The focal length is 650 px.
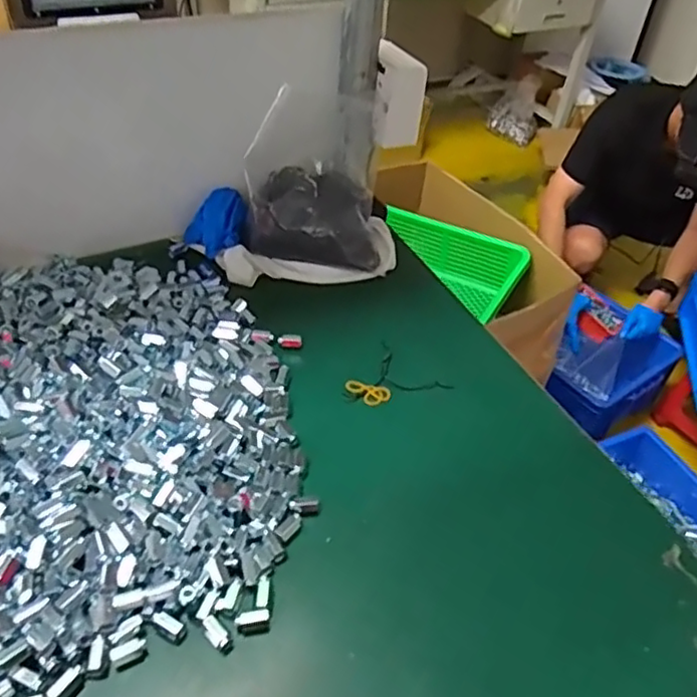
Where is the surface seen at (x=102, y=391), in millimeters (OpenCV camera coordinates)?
(-193, 33, 509)

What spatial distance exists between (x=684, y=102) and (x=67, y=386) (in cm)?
136.0

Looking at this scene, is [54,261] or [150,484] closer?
[150,484]

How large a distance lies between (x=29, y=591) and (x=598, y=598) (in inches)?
15.21

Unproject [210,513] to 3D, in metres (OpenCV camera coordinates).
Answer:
(-0.098, 0.118, 0.462)

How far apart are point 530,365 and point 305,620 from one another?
956 mm

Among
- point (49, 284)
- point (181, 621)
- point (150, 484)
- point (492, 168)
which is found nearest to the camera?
point (181, 621)

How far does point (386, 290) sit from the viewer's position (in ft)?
2.256

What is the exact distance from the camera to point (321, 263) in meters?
0.694

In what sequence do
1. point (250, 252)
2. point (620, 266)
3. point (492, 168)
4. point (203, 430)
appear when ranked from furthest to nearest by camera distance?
point (492, 168) → point (620, 266) → point (250, 252) → point (203, 430)

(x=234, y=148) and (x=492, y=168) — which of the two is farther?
(x=492, y=168)

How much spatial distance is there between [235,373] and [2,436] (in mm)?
184

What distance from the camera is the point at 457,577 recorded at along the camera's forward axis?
1.612ft

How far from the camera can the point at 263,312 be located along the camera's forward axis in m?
0.648

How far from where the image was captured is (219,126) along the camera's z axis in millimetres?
667

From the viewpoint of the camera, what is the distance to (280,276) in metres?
0.689

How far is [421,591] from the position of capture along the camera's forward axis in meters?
0.485

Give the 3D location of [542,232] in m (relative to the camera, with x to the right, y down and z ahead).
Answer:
(0.499, -0.298, 1.666)

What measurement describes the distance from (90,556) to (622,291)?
77.29 inches

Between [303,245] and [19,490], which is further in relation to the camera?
[303,245]

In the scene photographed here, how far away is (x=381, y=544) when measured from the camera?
0.492 meters

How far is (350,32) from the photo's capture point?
64.4 centimetres

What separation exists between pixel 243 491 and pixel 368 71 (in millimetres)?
446
